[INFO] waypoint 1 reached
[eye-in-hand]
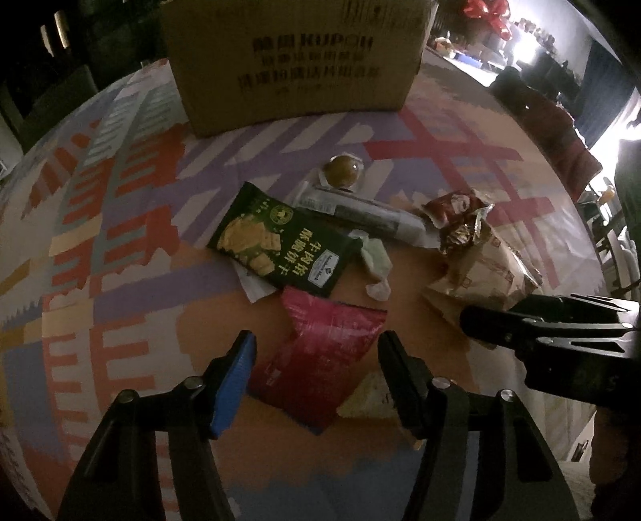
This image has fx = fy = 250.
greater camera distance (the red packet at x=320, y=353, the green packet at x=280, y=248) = the green packet
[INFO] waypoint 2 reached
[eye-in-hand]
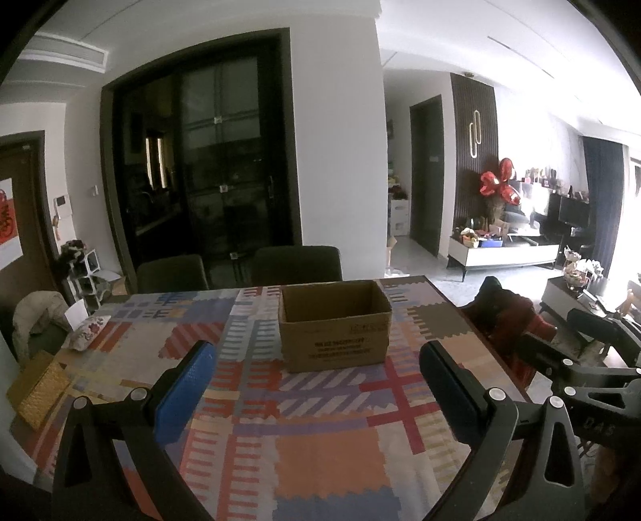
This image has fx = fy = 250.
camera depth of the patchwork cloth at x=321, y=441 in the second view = 0.368 meters
